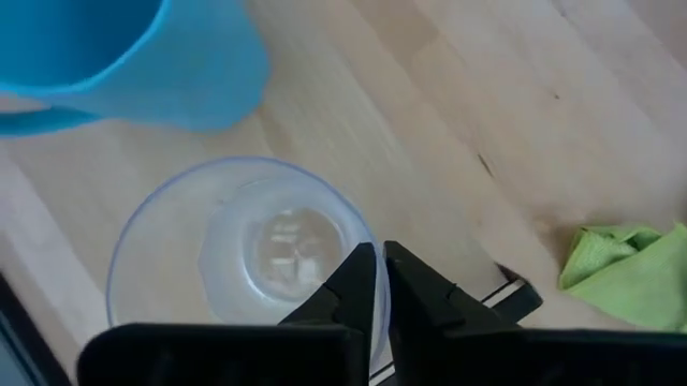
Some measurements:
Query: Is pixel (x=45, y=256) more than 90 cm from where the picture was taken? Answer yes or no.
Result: No
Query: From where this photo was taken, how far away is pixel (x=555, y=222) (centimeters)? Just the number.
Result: 31.6
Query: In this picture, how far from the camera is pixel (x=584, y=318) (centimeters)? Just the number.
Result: 31.1
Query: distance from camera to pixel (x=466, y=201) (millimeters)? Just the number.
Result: 326
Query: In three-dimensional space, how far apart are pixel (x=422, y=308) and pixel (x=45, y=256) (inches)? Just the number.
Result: 18.2
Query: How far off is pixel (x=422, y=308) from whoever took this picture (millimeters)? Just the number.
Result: 65
